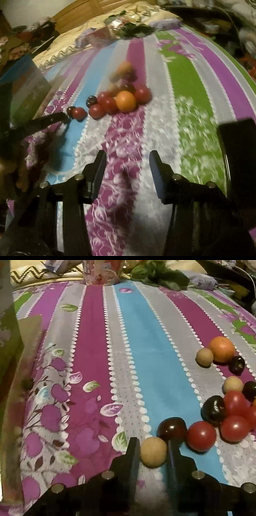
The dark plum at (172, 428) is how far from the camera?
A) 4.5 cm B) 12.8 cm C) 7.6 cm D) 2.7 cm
B

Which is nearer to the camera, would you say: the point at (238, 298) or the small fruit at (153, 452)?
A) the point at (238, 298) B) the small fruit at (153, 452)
B

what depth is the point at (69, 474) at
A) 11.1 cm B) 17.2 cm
A

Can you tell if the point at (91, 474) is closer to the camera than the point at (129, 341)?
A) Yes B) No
A

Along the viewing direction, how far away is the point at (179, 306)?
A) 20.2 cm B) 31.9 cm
B

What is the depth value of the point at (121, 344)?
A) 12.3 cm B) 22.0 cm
B

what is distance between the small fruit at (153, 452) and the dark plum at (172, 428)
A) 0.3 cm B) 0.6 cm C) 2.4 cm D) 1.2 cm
C

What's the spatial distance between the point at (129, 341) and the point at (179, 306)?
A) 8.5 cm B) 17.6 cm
B

